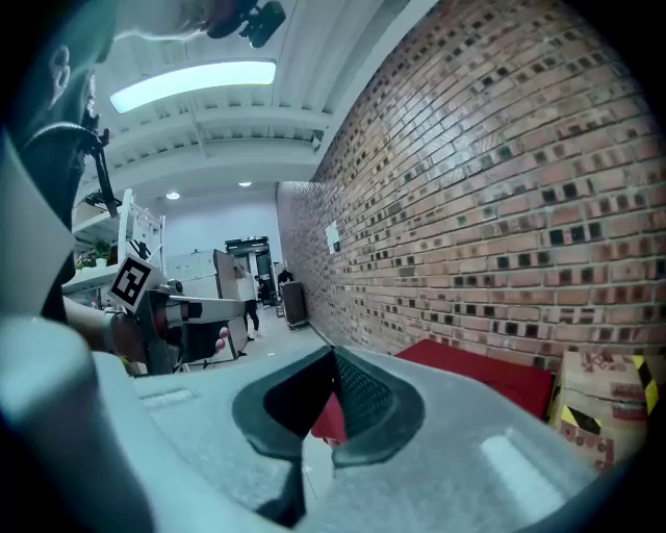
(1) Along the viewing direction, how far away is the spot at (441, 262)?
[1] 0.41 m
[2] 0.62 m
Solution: 2
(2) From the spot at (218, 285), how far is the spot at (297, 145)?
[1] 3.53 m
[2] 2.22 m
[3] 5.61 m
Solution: 2
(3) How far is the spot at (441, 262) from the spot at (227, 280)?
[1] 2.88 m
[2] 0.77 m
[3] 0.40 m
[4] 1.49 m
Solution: 1
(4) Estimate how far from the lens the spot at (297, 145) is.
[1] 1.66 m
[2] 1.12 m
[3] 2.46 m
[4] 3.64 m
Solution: 1
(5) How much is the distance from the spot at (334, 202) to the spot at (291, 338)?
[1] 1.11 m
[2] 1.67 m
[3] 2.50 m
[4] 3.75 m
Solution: 3
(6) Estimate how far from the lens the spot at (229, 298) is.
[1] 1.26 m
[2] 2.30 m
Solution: 2
